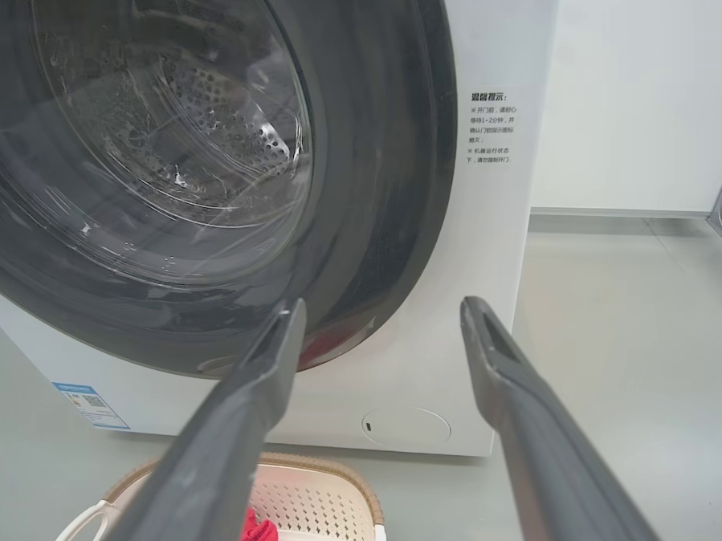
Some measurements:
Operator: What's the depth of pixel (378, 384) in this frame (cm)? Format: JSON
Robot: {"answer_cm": 43.0}
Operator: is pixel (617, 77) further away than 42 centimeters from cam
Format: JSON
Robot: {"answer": true}
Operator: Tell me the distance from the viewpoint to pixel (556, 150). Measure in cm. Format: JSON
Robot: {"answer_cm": 84.0}
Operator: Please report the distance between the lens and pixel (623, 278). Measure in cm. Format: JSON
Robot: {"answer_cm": 81.2}
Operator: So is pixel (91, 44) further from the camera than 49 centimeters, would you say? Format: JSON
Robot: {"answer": false}
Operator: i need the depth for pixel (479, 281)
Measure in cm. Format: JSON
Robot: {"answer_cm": 33.3}
